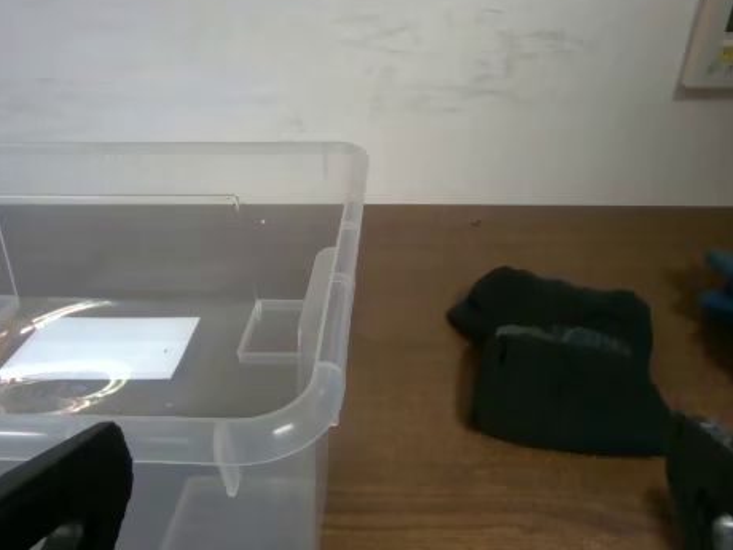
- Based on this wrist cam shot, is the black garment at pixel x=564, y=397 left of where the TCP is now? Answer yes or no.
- no
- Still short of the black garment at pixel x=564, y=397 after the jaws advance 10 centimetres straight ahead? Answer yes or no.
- yes
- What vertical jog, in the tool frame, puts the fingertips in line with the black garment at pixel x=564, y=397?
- 13.0 centimetres down
